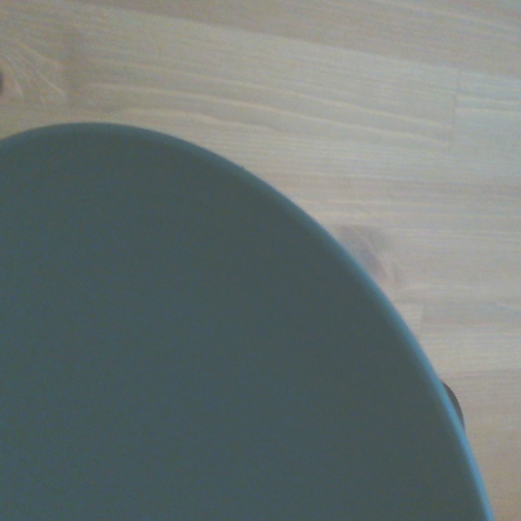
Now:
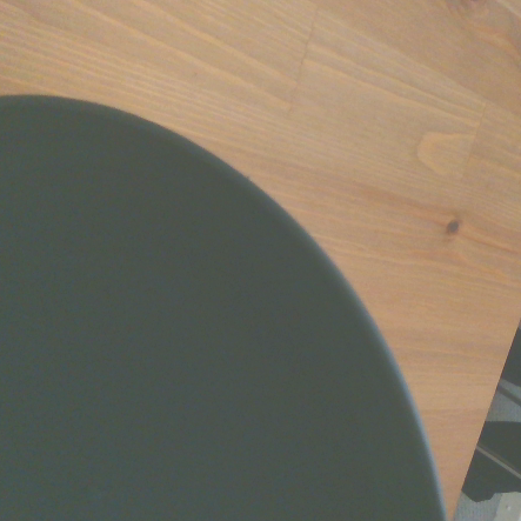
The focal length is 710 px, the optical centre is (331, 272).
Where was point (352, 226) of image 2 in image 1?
[515, 220]
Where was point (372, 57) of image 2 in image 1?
[508, 91]
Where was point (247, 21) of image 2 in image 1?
[409, 94]
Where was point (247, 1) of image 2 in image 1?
[407, 81]
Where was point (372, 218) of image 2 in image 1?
out of view
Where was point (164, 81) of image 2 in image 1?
[360, 149]
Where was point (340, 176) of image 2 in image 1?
[498, 185]
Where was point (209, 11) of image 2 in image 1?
[383, 95]
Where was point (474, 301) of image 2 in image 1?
out of view
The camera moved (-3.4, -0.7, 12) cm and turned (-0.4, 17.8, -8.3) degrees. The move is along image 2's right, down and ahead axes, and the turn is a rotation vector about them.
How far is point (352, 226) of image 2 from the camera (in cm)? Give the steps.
Match in image 1: (515, 220)
Lens distortion: small
Without the rotation = (515, 220) rotated by (0.4, -17.8, 8.3) degrees = (297, 227)
Shift in x = 297 − 352 = -55 px
Pixels from centre = 297 − 331 = -34 px
Depth = (focal length × move right − pixels from centre × move ahead) ÷ shift = (710 × (-3.4) − (-34) × 12) ÷ (-55) = (-2414 − (-408)) ÷ (-55) = -2006 ÷ (-55) = 36.5 cm
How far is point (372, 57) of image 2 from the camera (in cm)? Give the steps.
Match in image 1: (508, 91)
Lens distortion: small
Without the rotation = (508, 91) rotated by (0.4, -17.8, 8.3) degrees = (308, 103)
Shift in x = 308 − 372 = -64 px
Pixels from centre = 308 − 331 = -23 px
Depth = (focal length × move right − pixels from centre × move ahead) ÷ shift = (710 × (-3.4) − (-23) × 12) ÷ (-64) = (-2414 − (-276)) ÷ (-64) = -2138 ÷ (-64) = 33.4 cm
